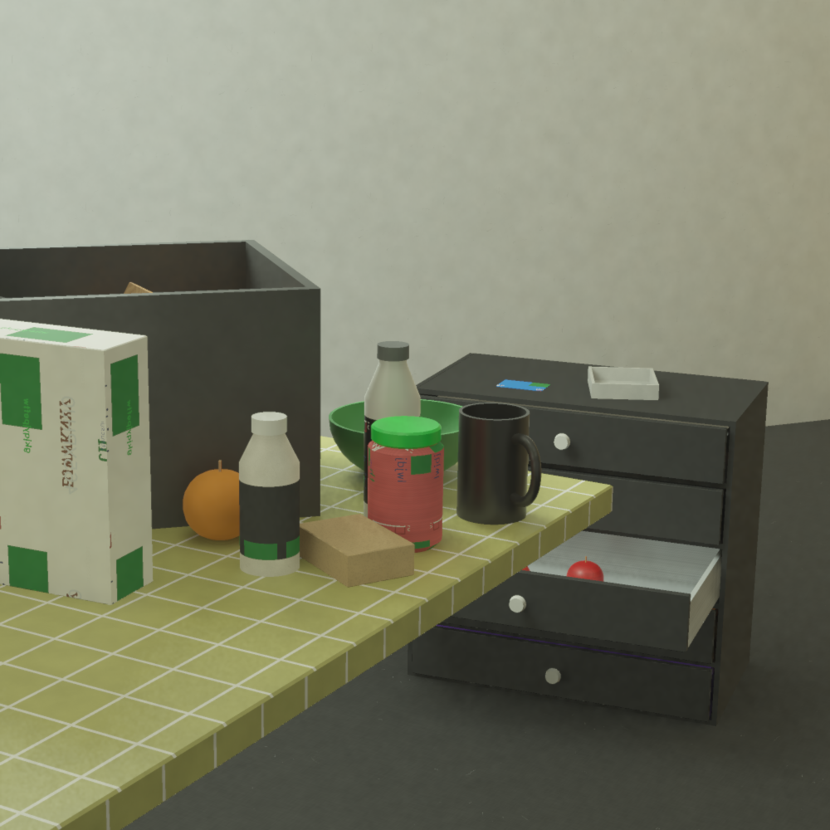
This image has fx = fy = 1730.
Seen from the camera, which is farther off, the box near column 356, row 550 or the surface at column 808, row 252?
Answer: the surface at column 808, row 252
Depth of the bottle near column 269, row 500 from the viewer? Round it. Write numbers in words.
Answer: five feet
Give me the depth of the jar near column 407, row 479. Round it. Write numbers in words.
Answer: five feet
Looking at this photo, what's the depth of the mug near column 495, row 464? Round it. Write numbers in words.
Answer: five feet
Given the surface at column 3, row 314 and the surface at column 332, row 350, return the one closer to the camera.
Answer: the surface at column 3, row 314
